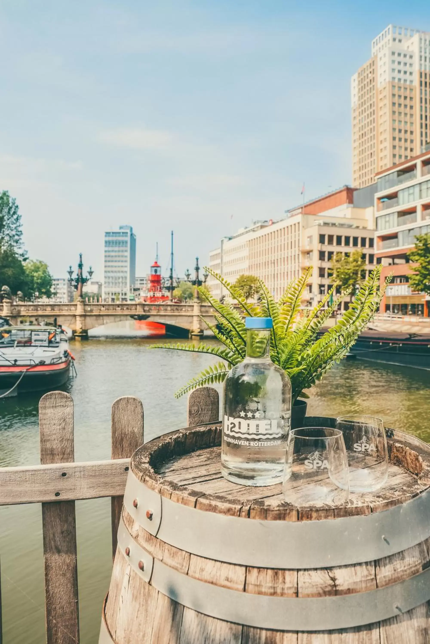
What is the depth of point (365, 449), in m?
1.608
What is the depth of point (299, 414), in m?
2.074
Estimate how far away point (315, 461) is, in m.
1.382
